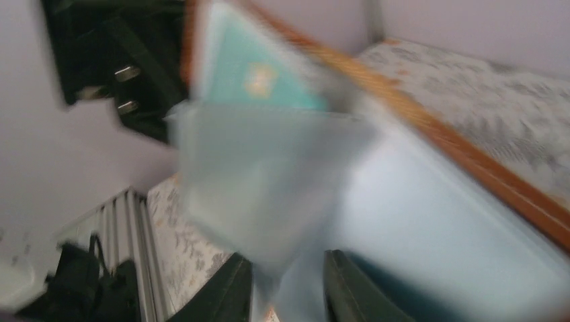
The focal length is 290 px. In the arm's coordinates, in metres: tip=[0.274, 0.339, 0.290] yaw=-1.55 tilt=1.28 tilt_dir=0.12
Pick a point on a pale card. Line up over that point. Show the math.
Pale card: pixel (262, 181)
Where the gripper would land: (292, 265)
Offset right in the picture ≈ 0.000 m
Offset up in the picture ≈ 0.014 m
Picture right, in the arm's axes = (cos(yaw), sin(yaw)) = (cos(-1.55), sin(-1.55)) = (0.021, -1.000)
Picture up, in the arm's axes = (-sin(yaw), cos(yaw)) = (1.000, 0.021)
Move = offset right × picture right + offset up × picture up = 0.000 × (0.021, -1.000) + 0.014 × (1.000, 0.021) = (0.014, 0.000) m
Goal = tip + move = (0.274, 0.339) + (0.014, 0.000) = (0.288, 0.339) m
Distance to move = √(0.014² + 0.000²) = 0.014 m
Lined up before moving (within 0.02 m)? 0.014 < 0.02, so yes
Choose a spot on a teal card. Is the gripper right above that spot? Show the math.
Teal card: pixel (259, 74)
Where the gripper would land: (292, 265)
Offset right in the picture ≈ 0.004 m
Offset up in the picture ≈ 0.044 m
Picture right, in the arm's axes = (cos(yaw), sin(yaw)) = (cos(-1.55), sin(-1.55)) = (0.021, -1.000)
Picture up, in the arm's axes = (-sin(yaw), cos(yaw)) = (1.000, 0.021)
Move = offset right × picture right + offset up × picture up = 0.004 × (0.021, -1.000) + 0.044 × (1.000, 0.021) = (0.044, -0.003) m
Goal = tip + move = (0.274, 0.339) + (0.044, -0.003) = (0.318, 0.336) m
Distance to move = √(0.044² + (-0.003)²) = 0.044 m
Lined up (within 0.02 m)? 0.044 ≥ 0.02, so no
